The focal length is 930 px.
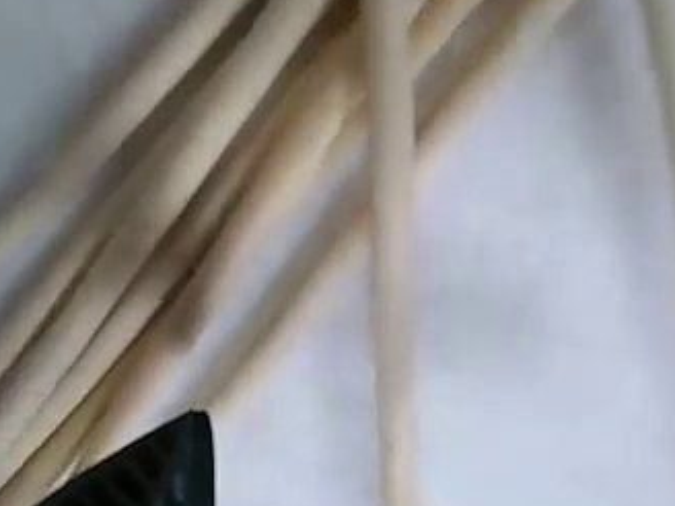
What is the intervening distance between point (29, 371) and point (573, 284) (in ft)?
0.283

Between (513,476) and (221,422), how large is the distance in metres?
0.050

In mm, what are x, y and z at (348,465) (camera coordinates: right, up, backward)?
(2, -36, -155)

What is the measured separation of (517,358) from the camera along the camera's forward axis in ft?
0.485

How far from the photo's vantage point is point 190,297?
0.458 ft

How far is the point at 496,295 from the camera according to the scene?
14.3 centimetres

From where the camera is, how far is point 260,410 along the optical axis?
151 mm

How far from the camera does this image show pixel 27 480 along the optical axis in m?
0.154

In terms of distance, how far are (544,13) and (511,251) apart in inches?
1.35

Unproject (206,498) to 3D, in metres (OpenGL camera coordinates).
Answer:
(-0.018, -0.035, -0.128)

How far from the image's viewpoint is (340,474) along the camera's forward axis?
155 mm

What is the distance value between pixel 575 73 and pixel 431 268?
34mm

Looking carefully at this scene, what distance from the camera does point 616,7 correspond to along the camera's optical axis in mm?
128

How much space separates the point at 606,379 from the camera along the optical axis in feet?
0.491

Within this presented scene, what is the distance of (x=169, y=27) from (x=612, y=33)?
5.9 cm

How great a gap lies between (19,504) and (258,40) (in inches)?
3.55

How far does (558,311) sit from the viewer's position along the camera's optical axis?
14.5cm

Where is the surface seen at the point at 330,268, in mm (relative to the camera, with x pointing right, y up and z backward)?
(-1, -2, -141)
